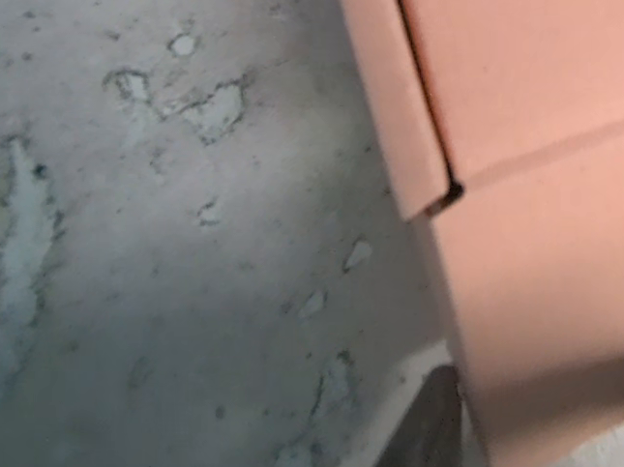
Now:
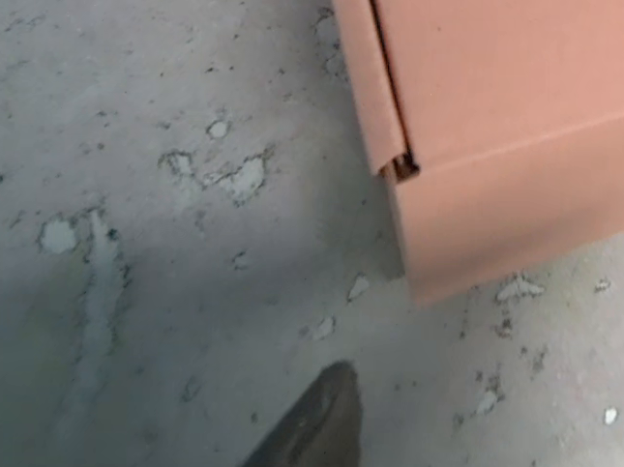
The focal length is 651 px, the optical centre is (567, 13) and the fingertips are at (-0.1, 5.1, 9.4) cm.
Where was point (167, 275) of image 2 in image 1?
[112, 226]
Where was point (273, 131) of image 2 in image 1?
[254, 51]
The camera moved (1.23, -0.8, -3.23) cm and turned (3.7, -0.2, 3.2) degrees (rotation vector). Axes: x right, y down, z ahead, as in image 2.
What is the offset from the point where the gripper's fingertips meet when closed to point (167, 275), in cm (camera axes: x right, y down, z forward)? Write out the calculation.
In image 1: (112, 226)
Lens distortion: small
Corrected for the turn = (112, 226) rotated by (-3.7, 0.2, -3.2) degrees = (118, 299)
Parallax in x = 118 - 167 = -49 px
Pixels from centre = 118 - 567 = -449 px
Depth = (focal length * move right - pixels from centre * move ahead) / parallax = (651 * 1.23 - (-449) * (-3.23)) / (-49) = (800.73 - 1450.27) / (-49) = -649.54 / (-49) = 13.3 cm
Right of the camera: about -8.2 cm
Down from the camera: about 4.9 cm
Offset = (right, down, depth) - fingertips = (-8.2, 4.9, 13.3) - (-0.1, 5.1, 9.4) = (-8.1, -0.2, 3.9) cm
If I closed now, would that point be between the fingertips? no
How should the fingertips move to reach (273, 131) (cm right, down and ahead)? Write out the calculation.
In image 1: (254, 51)
Lens distortion: small, but non-square pixels can throw off triangulation
Estimated depth: about 14.4 cm
Right of the camera: about -6.5 cm
Down from the camera: about 2.4 cm
Offset = (right, down, depth) - fingertips = (-6.5, 2.4, 14.4) - (-0.1, 5.1, 9.4) = (-6.4, -2.7, 5.0) cm
If I closed now, would that point be between the fingertips? no
